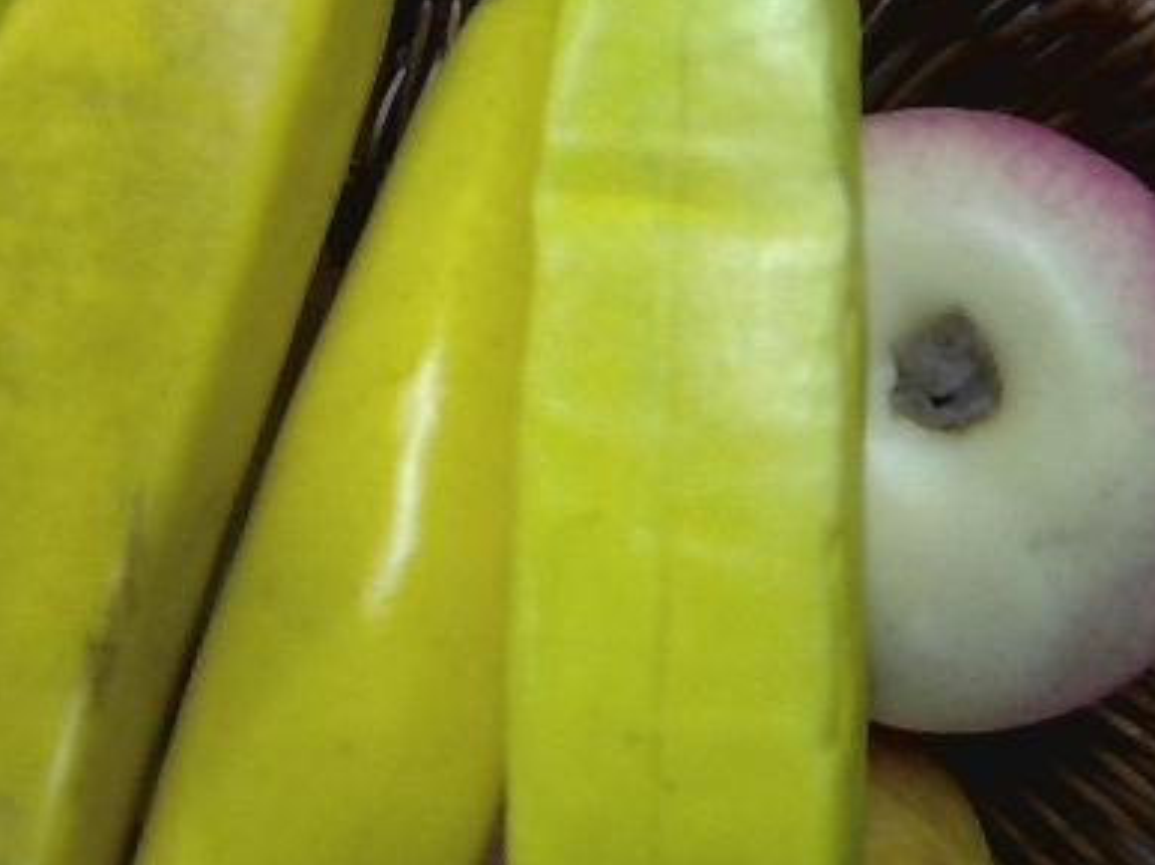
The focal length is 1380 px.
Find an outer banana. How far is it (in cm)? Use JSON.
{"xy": [58, 368], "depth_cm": 13.4}
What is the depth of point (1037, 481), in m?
0.152
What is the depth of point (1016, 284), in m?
0.155
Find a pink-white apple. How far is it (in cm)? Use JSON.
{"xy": [1060, 362], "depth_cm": 15.3}
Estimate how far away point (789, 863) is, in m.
0.120
